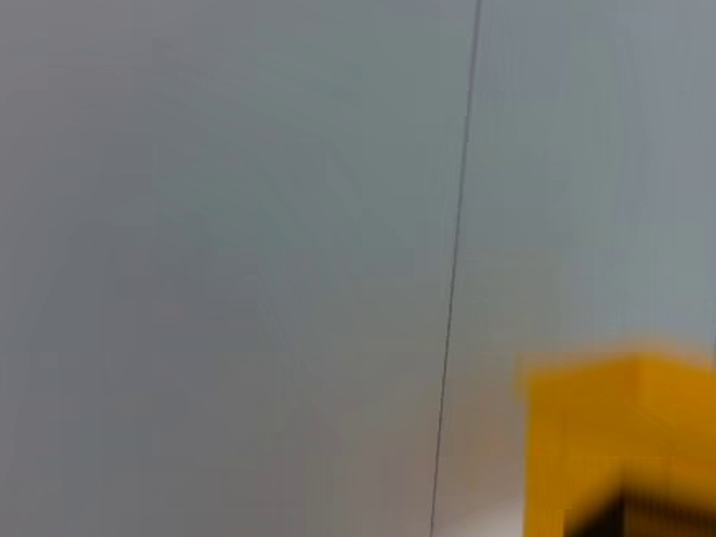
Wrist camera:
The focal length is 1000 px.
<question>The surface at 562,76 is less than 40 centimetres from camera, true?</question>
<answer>no</answer>
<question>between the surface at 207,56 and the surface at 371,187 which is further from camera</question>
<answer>surface at 371,187</answer>
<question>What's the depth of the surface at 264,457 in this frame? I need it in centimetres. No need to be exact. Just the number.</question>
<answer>51</answer>
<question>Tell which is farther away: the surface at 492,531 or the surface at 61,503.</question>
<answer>surface at 492,531</answer>
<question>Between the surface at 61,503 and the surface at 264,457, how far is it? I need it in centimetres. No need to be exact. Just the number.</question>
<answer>11</answer>
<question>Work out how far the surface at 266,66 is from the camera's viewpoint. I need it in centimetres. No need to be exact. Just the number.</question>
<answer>47</answer>
